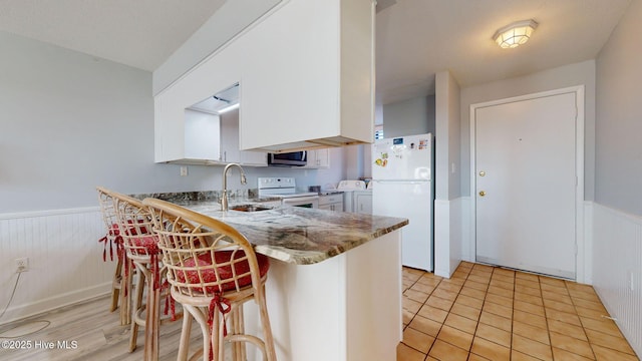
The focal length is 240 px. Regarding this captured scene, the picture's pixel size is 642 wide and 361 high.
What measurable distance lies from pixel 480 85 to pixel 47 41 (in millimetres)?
4534

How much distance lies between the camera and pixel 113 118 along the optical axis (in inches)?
95.3

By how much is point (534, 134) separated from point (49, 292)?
5.12m

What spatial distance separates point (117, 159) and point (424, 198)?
3352mm

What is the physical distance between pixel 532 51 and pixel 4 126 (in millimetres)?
4657

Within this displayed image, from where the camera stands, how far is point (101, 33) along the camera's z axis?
6.48ft

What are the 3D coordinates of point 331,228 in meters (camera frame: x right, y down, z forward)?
(0.05, 0.24, 1.19)

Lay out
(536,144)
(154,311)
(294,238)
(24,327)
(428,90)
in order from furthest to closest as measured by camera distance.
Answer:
1. (428,90)
2. (536,144)
3. (24,327)
4. (154,311)
5. (294,238)

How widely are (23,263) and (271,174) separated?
251cm

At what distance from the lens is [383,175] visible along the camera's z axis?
3129 millimetres

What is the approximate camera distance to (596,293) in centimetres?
226

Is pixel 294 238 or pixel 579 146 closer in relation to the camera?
pixel 294 238

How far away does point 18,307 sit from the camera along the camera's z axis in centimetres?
196

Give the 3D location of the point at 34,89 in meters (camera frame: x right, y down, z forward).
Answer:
(-2.46, -0.78, 2.06)

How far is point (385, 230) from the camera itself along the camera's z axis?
44.6 inches

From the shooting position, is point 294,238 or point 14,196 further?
point 14,196

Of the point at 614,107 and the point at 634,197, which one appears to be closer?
the point at 634,197

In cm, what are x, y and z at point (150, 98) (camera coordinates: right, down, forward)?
(-188, -91, 265)

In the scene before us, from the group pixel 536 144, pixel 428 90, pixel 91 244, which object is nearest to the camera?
pixel 91 244

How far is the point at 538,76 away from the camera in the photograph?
2.72m

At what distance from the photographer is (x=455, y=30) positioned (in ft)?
6.44

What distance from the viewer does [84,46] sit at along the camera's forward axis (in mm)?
2154

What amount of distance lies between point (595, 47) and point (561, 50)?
0.26 m
